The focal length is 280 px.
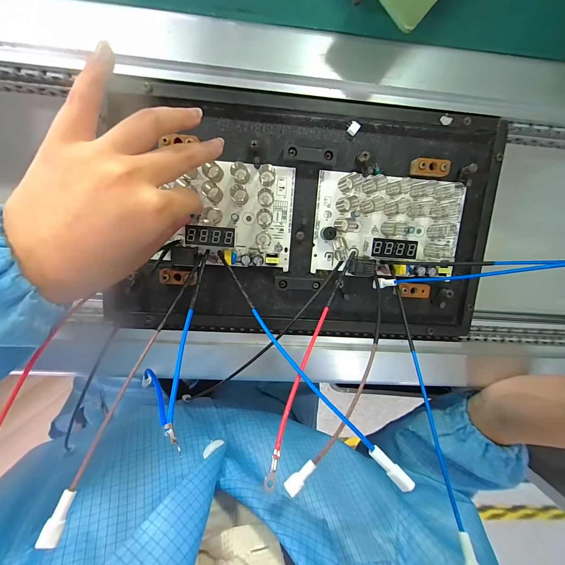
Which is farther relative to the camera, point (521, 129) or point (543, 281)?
point (543, 281)

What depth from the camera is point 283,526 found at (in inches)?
6.95

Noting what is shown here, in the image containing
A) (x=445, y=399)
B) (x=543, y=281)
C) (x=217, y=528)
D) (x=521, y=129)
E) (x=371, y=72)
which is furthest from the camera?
(x=543, y=281)

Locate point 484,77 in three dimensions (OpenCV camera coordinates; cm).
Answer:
(17.1, -17.3, 23.3)

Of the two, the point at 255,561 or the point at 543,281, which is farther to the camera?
the point at 543,281

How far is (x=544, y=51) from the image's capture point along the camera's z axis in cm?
22.9

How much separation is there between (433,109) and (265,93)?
0.468ft

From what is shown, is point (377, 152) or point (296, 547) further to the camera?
point (377, 152)

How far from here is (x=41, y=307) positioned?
0.147 metres

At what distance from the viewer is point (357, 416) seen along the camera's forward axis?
1.222 m

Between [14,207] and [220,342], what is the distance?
0.561ft

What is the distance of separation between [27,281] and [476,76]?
0.354 metres

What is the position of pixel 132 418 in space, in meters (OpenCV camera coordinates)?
(-0.147, 0.133, 0.270)

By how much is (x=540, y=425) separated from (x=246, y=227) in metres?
0.288

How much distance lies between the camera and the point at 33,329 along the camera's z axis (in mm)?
146

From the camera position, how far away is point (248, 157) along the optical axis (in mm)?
235

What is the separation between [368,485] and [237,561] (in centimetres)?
13.6

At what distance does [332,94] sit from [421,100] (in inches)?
2.96

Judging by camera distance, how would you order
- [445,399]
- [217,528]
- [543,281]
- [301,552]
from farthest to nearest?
1. [543,281]
2. [445,399]
3. [217,528]
4. [301,552]

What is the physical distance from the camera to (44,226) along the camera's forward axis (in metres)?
0.141

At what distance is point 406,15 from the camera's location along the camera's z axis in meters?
0.180

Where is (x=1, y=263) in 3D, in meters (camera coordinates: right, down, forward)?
(-0.134, -0.009, 0.132)

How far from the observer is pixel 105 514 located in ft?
0.613
